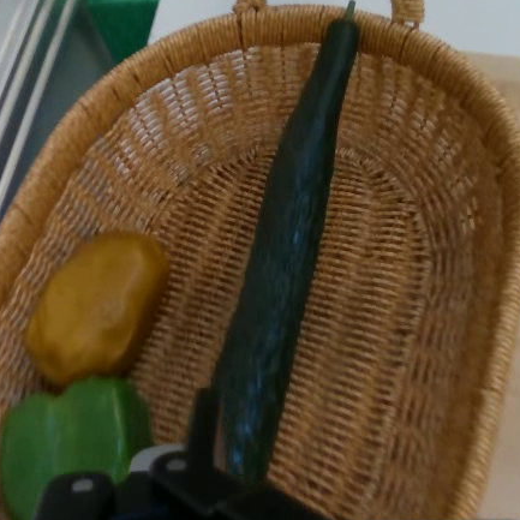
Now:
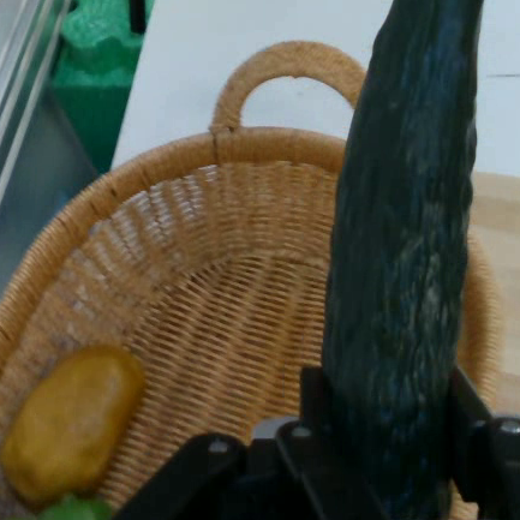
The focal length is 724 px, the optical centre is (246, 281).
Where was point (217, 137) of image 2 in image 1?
[242, 17]
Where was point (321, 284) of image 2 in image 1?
[351, 174]
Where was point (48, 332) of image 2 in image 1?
[72, 221]
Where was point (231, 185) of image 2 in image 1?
[257, 73]
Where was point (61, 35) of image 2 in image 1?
out of view
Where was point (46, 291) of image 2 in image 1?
[69, 178]
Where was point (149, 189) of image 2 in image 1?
[173, 76]
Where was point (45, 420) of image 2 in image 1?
[67, 301]
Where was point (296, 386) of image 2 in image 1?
[323, 275]
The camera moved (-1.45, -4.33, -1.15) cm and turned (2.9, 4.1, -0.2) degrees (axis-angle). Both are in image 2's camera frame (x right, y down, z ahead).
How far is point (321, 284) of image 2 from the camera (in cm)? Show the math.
In image 1: (351, 174)
Lens distortion: small
Corrected for the turn = (351, 174) rotated by (-2.9, -4.1, 0.2) degrees = (298, 212)
Parallax in y = 212 - 284 = -72 px
Pixels from centre = 212 - 281 = -69 px
Depth = (focal length * move down - pixels from centre * move ahead) / parallax = (724 * (-4.33) - (-69) * (-1.15)) / (-72) = (-3134.92 - 79.35) / (-72) = -3214.27 / (-72) = 44.6 cm
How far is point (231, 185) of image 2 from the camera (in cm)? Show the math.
In image 1: (257, 73)
Lens distortion: small
Corrected for the turn = (257, 73) rotated by (-2.9, -4.1, 0.2) degrees = (206, 112)
Parallax in y = 112 - 185 = -73 px
Pixels from centre = 112 - 281 = -169 px
Depth = (focal length * move down - pixels from centre * move ahead) / parallax = (724 * (-4.33) - (-169) * (-1.15)) / (-73) = (-3134.92 - 194.35) / (-73) = -3329.27 / (-73) = 45.6 cm
